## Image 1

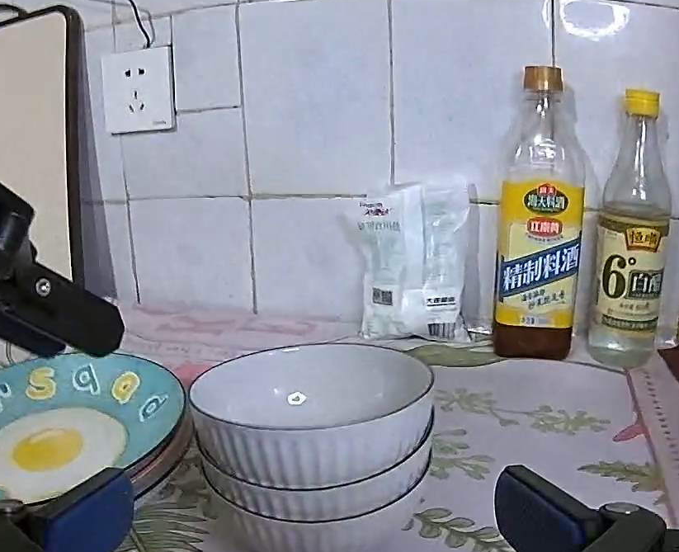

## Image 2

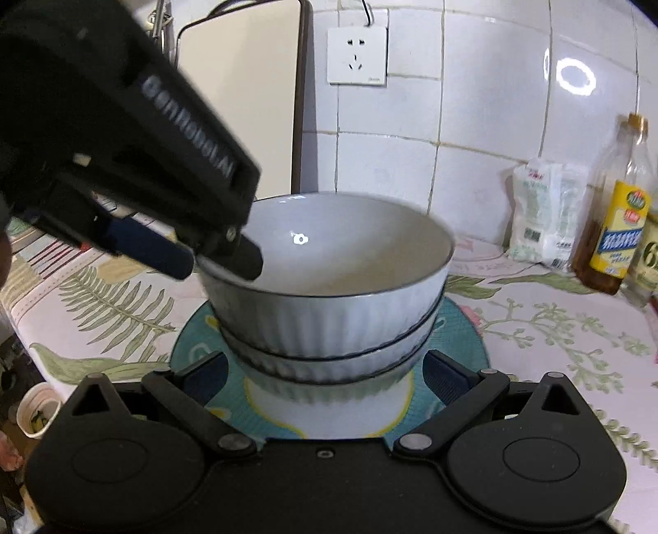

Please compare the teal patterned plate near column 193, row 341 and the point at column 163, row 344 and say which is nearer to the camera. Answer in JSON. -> {"result": "teal patterned plate near column 193, row 341"}
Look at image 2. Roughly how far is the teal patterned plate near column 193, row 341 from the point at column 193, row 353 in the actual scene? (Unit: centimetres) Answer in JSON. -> {"result_cm": 0.9}
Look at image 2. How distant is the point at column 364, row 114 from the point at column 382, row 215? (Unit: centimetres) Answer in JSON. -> {"result_cm": 32.7}
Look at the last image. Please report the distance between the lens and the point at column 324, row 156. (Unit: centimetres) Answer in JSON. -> {"result_cm": 46.2}
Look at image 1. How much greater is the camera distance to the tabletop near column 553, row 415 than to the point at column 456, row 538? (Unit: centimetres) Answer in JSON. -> {"result_cm": 12.4}
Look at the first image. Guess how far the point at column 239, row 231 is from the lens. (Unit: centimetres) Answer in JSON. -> {"result_cm": 65.0}
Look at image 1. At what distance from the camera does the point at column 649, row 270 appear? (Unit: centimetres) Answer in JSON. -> {"result_cm": 50.3}
